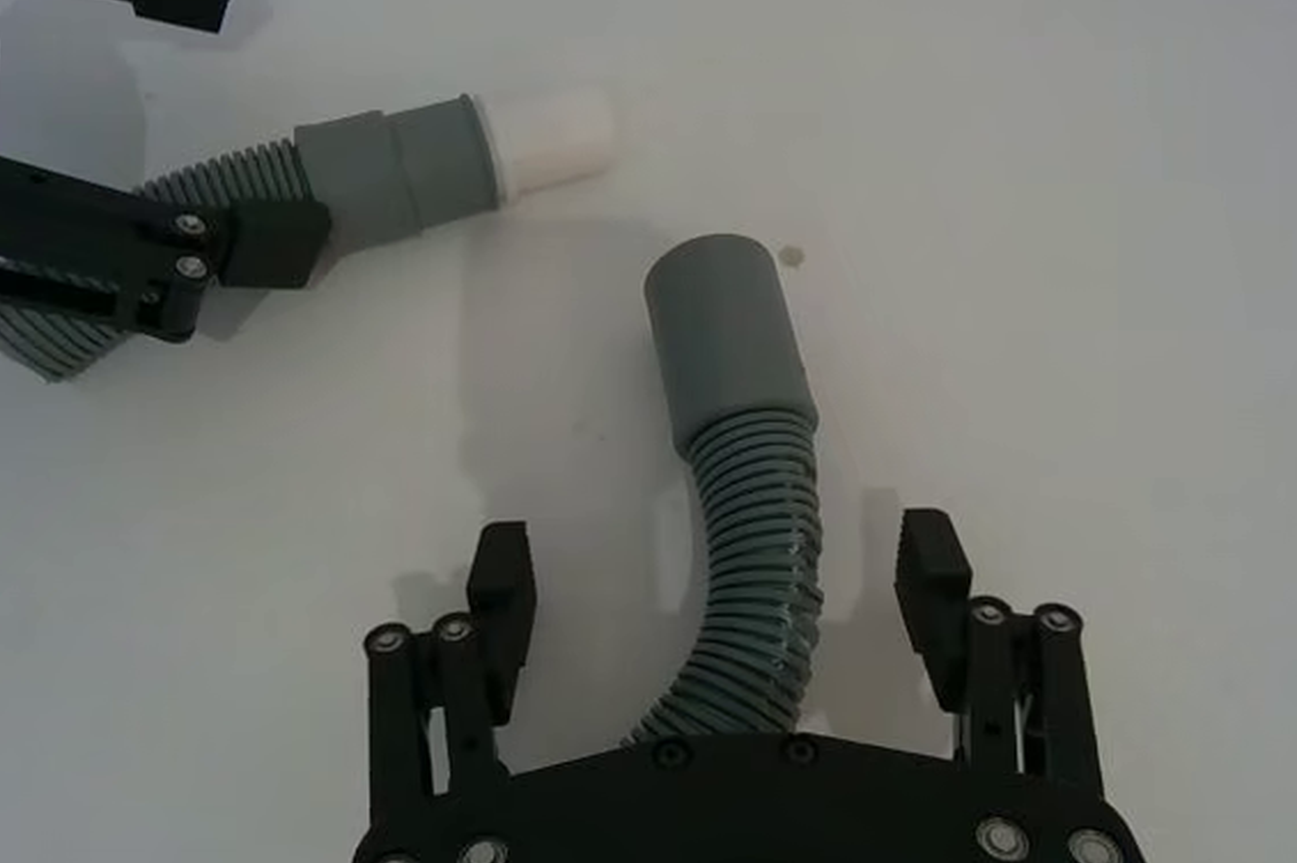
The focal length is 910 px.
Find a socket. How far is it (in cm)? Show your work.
Position in the image: (721, 304)
Edges: (658, 351), (790, 322)
Size in the image = √((790 - 658)² + (351 - 322)²) = 135 px
True size ≈ 2.2 cm
Depth = focal length · true size / size in the image = 910 · 2.2 / 135 = 14.8 cm
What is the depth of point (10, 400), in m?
0.167
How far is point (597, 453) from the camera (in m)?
0.161
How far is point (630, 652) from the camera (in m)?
0.151
